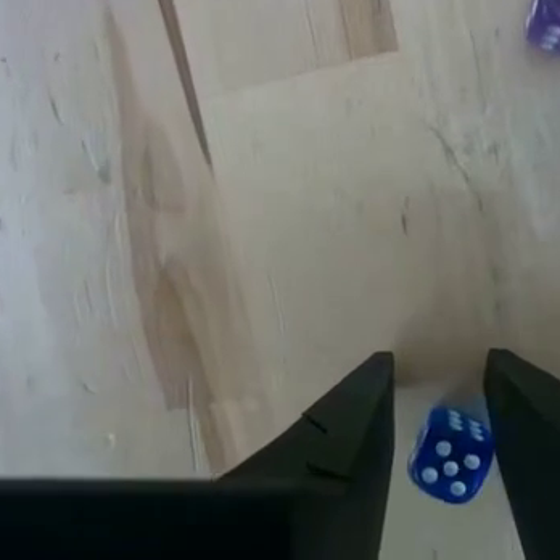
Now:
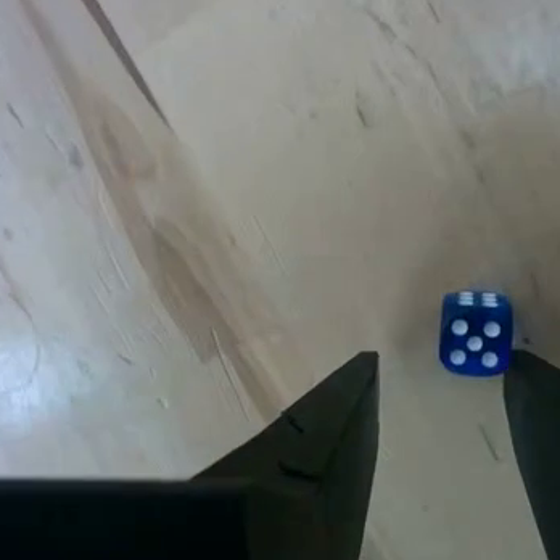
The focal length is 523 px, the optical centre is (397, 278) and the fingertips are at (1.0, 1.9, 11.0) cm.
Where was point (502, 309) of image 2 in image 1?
[486, 443]
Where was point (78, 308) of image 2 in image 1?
[50, 319]
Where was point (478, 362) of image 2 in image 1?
[447, 488]
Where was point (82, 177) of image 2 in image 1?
[105, 193]
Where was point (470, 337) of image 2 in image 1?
[449, 460]
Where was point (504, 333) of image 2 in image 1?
[482, 467]
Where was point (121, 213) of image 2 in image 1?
[133, 239]
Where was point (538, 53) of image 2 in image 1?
out of view
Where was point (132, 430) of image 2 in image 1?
[65, 460]
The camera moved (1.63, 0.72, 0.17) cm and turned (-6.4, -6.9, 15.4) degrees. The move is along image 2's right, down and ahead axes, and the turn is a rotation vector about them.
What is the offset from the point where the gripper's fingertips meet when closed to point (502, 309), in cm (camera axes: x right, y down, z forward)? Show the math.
Same point in image 1: (486, 443)
Lens distortion: small
Without the rotation = (486, 443) rotated by (6.4, 6.9, -15.4) degrees = (582, 348)
Parallax in x = 582 - 502 = 80 px
Pixels from centre = 582 - 397 = 185 px
Depth = (focal length · move right - pixels from centre · move ahead) / parallax = (523 · 1.63 - 185 · 0.17) / 80 = (852.49 - 31.45) / 80 = 821.04 / 80 = 10.3 cm
Right of the camera = (x - centre x) · depth / focal length = (502 - 397) · 10.3 / 523 = 2.1 cm
Down from the camera = (y - centre y) · depth / focal length = (309 - 278) · 10.3 / 523 = 0.6 cm
Offset = (right, down, depth) - fingertips = (2.1, 0.6, 10.3) - (1.0, 1.9, 11.0) = (1.1, -1.3, -0.7) cm
Between the fingers? maybe
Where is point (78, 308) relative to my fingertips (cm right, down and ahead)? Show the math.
Same point in image 1: (50, 319)
Lens distortion: small
Without the rotation = (50, 319) rotated by (6.4, 6.9, -15.4) degrees = (151, 336)
Parallax in x = 151 - 78 = 73 px
Pixels from centre = 151 - 397 = -246 px
Depth = (focal length · move right - pixels from centre · move ahead) / parallax = (523 · 1.63 - (-246) · 0.17) / 73 = (852.49 - (-41.82)) / 73 = 894.31 / 73 = 12.3 cm
Right of the camera = (x - centre x) · depth / focal length = (78 - 397) · 12.3 / 523 = -7.5 cm
Down from the camera = (y - centre y) · depth / focal length = (308 - 278) · 12.3 / 523 = 0.7 cm
Offset = (right, down, depth) - fingertips = (-7.5, 0.7, 12.3) - (1.0, 1.9, 11.0) = (-8.5, -1.2, 1.3) cm
Between the fingers? no
